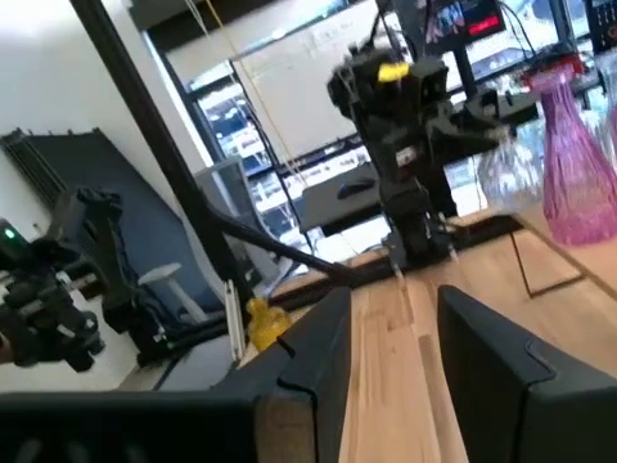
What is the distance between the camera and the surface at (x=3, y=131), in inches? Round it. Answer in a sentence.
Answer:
The range from the camera to the surface at (x=3, y=131) is 115 inches.
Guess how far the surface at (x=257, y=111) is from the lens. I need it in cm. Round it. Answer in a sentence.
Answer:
The distance from the camera to the surface at (x=257, y=111) is 360 centimeters.
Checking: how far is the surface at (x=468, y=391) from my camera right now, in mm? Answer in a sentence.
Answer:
The estimated depth of the surface at (x=468, y=391) from the camera is 80 millimeters.
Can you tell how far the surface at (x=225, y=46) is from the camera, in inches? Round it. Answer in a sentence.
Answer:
Measured from the camera, the surface at (x=225, y=46) is 139 inches away.
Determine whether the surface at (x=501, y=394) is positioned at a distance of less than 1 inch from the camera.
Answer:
no
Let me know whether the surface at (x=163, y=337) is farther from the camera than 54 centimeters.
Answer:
yes
